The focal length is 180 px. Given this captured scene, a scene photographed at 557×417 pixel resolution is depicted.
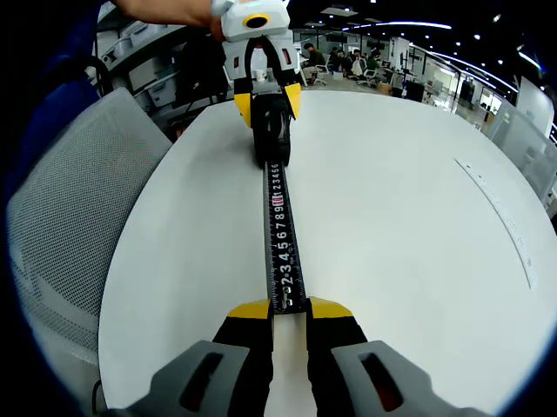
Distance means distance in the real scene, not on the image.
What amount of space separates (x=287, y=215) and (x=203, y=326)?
11.8 centimetres

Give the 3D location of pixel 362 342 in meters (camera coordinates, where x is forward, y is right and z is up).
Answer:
(0.060, 0.033, -0.056)

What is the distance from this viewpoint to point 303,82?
3441 millimetres

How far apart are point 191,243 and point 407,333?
8.30 inches

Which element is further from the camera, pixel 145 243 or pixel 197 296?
pixel 145 243

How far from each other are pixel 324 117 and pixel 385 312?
0.358 m

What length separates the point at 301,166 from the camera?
9.07 inches

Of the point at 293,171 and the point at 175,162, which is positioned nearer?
the point at 293,171

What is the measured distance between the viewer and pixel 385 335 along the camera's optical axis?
0.100m

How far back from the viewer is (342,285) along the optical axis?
0.132 meters

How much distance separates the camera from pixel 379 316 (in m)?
0.111

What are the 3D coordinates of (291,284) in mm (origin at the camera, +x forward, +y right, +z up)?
(117, 4, -48)

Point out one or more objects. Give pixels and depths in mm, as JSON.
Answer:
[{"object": "blade", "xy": [280, 226], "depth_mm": 151}]

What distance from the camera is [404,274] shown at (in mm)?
130

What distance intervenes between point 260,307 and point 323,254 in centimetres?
7.7

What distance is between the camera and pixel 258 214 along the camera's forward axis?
0.605 ft

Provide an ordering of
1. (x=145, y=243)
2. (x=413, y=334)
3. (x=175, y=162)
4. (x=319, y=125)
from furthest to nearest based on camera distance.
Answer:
(x=319, y=125) → (x=175, y=162) → (x=145, y=243) → (x=413, y=334)

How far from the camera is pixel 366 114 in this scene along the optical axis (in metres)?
0.362
